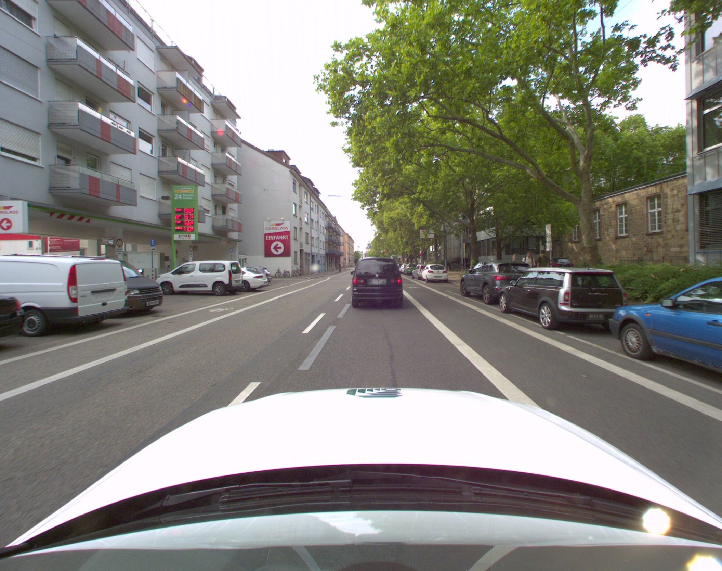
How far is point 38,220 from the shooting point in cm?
1671

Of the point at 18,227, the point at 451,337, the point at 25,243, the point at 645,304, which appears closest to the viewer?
the point at 645,304

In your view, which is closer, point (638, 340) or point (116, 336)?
point (638, 340)

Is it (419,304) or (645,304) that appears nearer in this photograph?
(645,304)

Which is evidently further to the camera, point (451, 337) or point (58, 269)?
point (58, 269)

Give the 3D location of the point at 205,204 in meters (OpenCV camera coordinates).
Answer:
(-13.52, -6.94, 28.69)

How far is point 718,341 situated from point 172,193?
27.8 metres

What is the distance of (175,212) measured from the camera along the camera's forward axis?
2004cm

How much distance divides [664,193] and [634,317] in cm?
2970

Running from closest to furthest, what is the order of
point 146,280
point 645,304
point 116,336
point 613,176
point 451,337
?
point 645,304
point 451,337
point 116,336
point 146,280
point 613,176

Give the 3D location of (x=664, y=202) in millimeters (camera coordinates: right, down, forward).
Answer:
(24541, -6649, 25798)

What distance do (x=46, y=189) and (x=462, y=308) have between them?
18277mm

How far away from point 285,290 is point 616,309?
679 inches

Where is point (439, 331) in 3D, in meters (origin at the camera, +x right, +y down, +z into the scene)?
(1.73, 0.99, 7.37)

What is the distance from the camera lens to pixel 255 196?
123ft

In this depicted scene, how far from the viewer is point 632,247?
2943 cm

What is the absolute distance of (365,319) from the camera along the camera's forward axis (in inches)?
358

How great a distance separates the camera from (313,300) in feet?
45.4

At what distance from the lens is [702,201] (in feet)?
41.2

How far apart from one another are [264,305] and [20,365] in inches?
292

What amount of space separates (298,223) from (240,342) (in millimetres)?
36371

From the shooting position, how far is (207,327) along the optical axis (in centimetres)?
864

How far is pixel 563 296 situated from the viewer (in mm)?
7182
